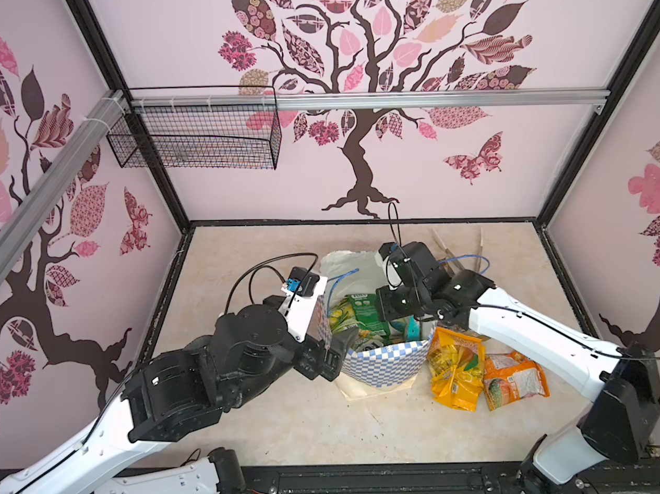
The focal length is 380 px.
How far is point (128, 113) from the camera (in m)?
0.91
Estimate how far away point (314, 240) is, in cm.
120.6
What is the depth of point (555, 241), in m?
1.24
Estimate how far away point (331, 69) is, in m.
0.91
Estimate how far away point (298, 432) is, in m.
0.83
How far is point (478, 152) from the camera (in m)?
1.11
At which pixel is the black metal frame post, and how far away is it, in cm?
(85, 10), 76.8 cm
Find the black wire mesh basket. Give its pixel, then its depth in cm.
(205, 124), 95.7 cm
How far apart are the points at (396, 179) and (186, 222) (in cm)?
69.6
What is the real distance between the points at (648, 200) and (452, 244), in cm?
48.4
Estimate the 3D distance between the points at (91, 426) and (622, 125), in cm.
121.9
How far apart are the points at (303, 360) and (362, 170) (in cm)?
75.4
